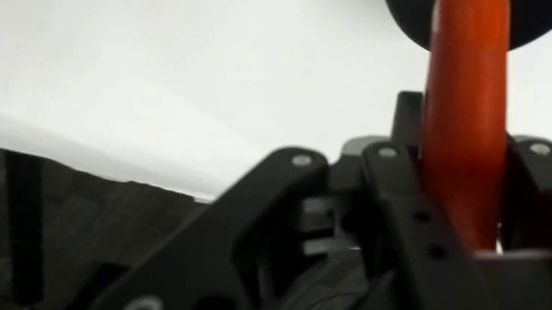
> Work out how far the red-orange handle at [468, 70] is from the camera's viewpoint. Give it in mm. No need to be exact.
126 mm
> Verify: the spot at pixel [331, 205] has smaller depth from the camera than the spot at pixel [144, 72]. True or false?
true
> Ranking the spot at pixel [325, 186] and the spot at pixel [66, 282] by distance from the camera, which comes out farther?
the spot at pixel [66, 282]
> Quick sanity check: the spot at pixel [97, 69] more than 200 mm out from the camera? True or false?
true
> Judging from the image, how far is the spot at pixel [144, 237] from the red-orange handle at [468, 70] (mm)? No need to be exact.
1719 mm
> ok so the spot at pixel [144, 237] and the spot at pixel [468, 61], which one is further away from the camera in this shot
the spot at pixel [144, 237]
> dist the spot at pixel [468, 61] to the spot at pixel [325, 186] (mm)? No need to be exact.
46 mm
